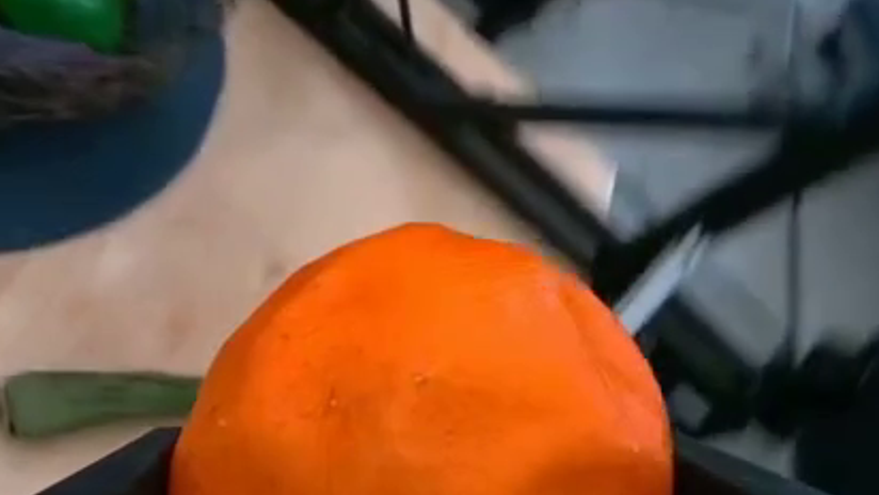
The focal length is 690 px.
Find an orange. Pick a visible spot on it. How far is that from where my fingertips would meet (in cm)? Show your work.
Where the fingertips would meet: pixel (406, 460), depth ≈ 11.0 cm
Orange: pixel (423, 472), depth ≈ 7.4 cm
Forward = object depth - fingertip depth = 7.4 - 11.0 = -3.6 cm
Right of the fingertips ≈ -0.1 cm
Down from the fingertips ≈ -0.5 cm
Total distance = √(forward² + right² + down²) = √((-3.6)² + (-0.1)² + (-0.5)²) = 3.6 cm
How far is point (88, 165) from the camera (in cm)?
40.9
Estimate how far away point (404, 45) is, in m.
0.591
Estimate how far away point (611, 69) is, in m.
2.768
